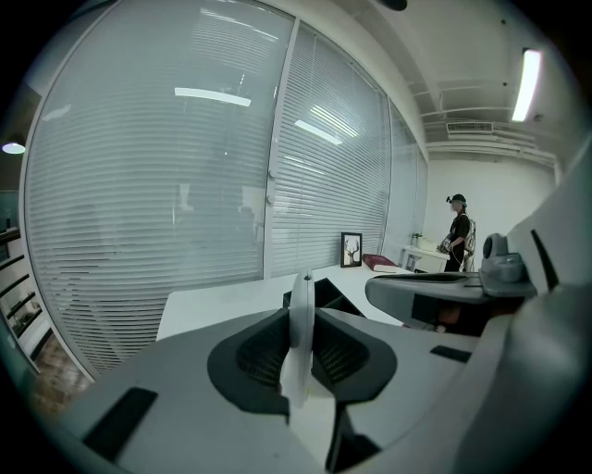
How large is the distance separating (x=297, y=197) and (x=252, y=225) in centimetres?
23.4

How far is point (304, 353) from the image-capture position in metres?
0.088

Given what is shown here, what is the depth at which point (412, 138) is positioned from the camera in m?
1.403

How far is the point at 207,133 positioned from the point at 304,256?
2.147 feet

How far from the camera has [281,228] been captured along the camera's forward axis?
591mm

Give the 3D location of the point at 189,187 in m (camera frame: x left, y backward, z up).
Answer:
(0.350, -0.375, 0.167)

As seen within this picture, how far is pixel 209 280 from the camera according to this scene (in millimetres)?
464

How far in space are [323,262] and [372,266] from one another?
1.014ft

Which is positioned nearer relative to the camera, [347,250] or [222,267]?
[222,267]

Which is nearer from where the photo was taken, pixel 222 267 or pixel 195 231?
pixel 195 231

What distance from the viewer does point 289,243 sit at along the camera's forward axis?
62.9 cm

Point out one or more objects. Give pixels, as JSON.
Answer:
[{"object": "person", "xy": [460, 231]}]

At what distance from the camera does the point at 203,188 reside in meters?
0.402

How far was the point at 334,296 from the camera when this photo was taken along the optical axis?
31.4cm

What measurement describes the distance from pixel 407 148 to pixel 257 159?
1933mm

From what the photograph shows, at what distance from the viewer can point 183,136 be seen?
32.1 cm

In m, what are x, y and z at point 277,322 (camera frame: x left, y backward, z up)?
(0.013, -0.083, -0.055)

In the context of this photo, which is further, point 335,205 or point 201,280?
point 335,205
